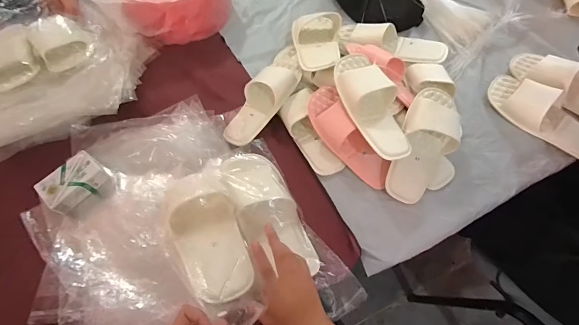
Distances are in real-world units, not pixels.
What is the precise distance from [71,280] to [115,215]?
0.407ft

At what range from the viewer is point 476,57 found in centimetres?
76.4

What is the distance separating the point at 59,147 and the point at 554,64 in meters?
1.011

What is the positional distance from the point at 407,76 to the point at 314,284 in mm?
497

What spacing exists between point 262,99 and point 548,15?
0.751 m

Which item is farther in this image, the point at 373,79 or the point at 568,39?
the point at 568,39

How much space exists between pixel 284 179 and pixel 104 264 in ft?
1.122

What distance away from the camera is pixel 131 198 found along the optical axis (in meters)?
0.610

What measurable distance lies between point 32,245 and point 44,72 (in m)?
0.374

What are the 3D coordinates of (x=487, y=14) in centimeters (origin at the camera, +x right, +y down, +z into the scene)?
(47.8, -35.8, 80.0)

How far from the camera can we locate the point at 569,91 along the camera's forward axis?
694 millimetres

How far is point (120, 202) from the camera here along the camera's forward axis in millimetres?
620

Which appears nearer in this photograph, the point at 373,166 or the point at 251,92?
the point at 373,166

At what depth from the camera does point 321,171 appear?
655mm

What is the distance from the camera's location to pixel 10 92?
26.49 inches

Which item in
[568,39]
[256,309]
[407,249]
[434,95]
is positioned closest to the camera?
[256,309]

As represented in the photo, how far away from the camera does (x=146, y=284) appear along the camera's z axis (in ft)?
1.776

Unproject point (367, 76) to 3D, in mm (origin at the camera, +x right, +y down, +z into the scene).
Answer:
(147, -162, 624)

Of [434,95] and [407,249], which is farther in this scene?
[434,95]

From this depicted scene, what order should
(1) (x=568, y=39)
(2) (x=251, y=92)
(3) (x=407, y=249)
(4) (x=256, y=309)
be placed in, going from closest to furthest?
1. (4) (x=256, y=309)
2. (3) (x=407, y=249)
3. (2) (x=251, y=92)
4. (1) (x=568, y=39)

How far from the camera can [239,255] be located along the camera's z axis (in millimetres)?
488

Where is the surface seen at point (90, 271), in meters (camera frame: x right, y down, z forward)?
(-0.330, 0.181, 0.550)

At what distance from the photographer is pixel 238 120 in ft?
2.331
